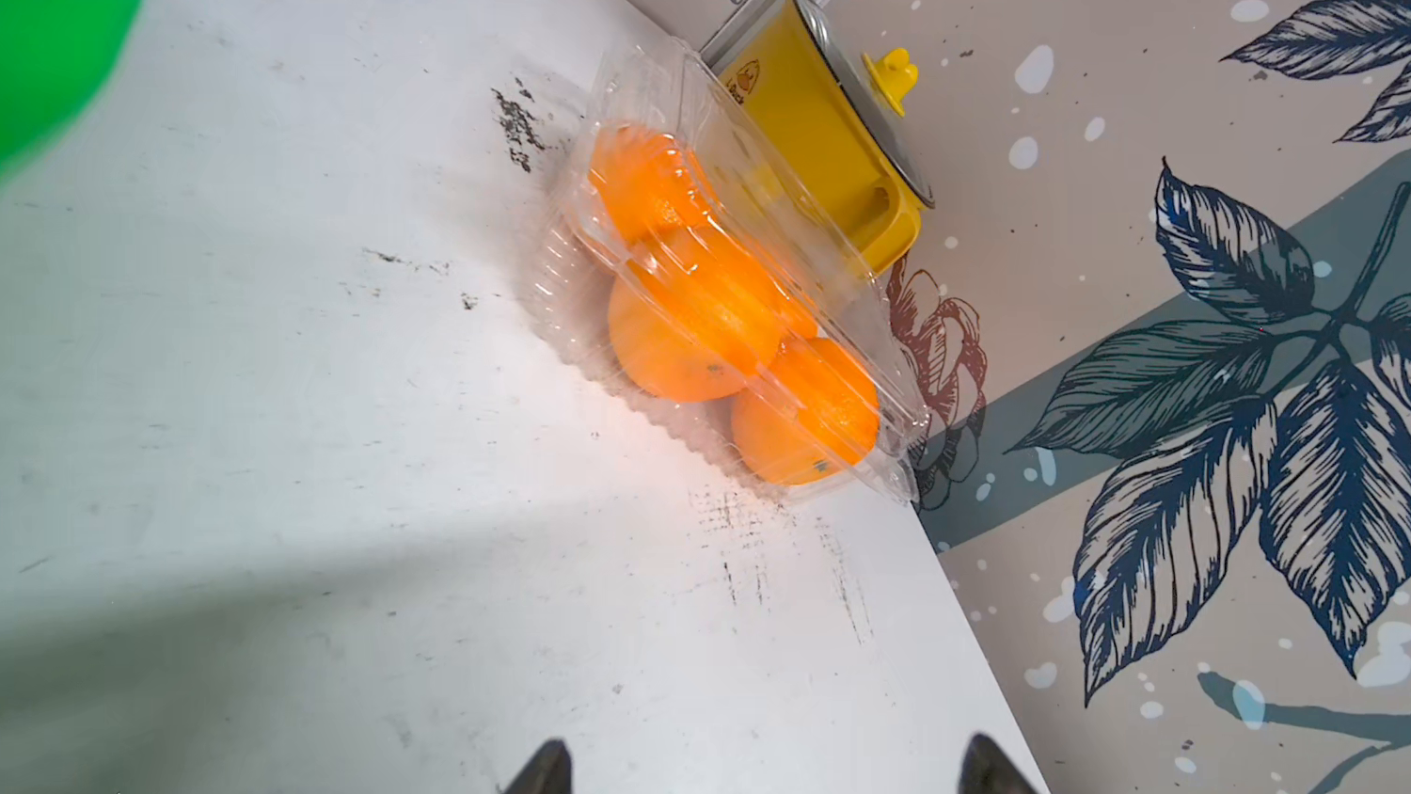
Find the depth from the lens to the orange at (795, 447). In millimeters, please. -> 283
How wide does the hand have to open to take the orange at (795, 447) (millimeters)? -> 73
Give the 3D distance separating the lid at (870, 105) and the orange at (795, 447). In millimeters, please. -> 233
